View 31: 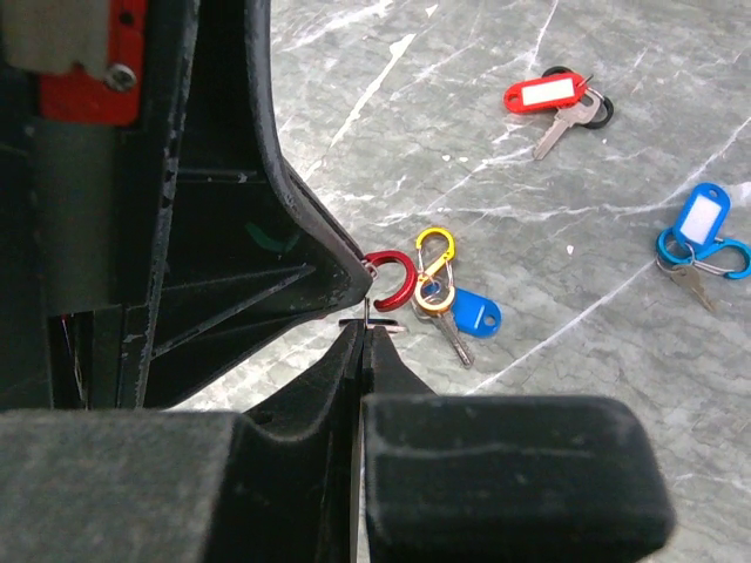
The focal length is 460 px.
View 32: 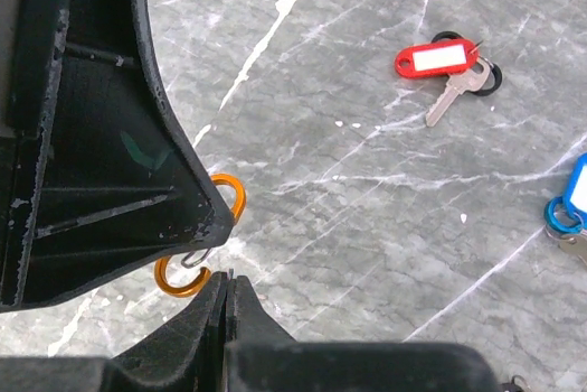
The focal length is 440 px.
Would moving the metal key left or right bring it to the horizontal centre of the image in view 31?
left
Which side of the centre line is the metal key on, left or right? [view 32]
right
